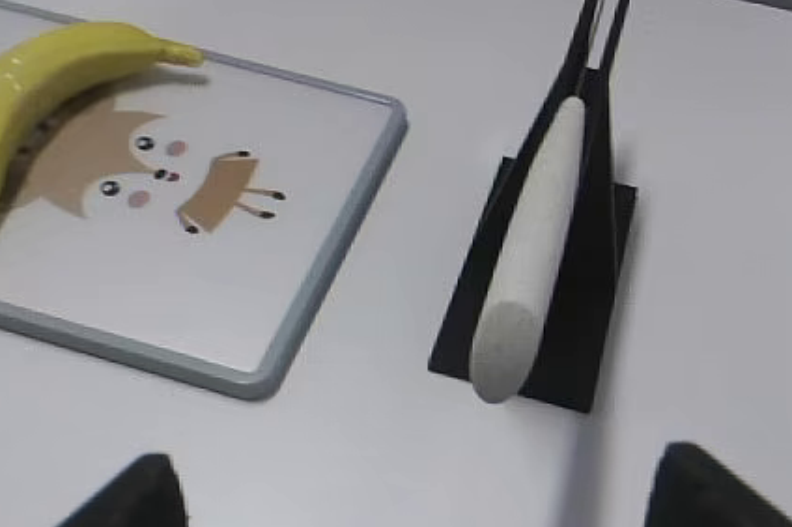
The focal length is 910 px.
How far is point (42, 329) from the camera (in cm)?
41.7
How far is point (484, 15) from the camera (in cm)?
59.7
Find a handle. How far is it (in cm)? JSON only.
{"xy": [512, 318], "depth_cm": 26.5}
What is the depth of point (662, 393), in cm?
42.4
